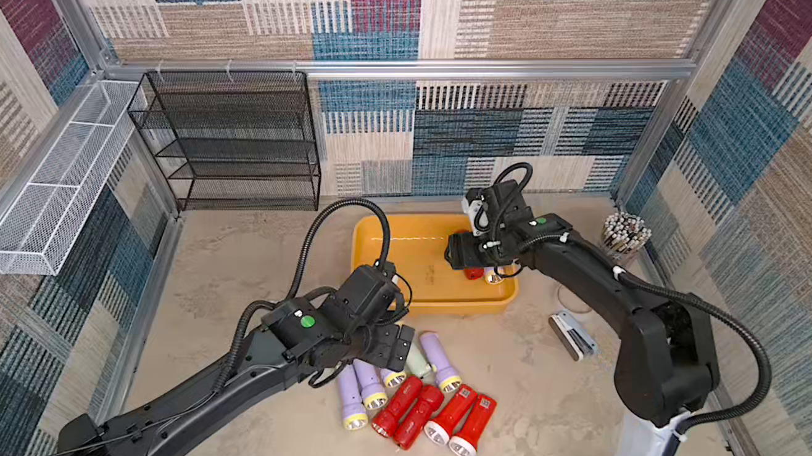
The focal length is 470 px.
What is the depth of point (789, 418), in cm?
77.0
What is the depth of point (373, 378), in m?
0.883
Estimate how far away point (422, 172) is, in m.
1.205
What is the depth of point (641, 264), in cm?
115.7
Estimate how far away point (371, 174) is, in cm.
120.2
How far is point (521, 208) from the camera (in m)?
0.736
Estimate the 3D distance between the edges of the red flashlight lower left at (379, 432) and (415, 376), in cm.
11.9
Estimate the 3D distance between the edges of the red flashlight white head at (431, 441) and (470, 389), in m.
0.117
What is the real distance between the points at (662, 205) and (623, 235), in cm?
27.6
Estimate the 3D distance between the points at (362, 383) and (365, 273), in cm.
39.6
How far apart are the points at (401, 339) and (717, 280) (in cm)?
68.2
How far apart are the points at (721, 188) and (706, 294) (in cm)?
21.8
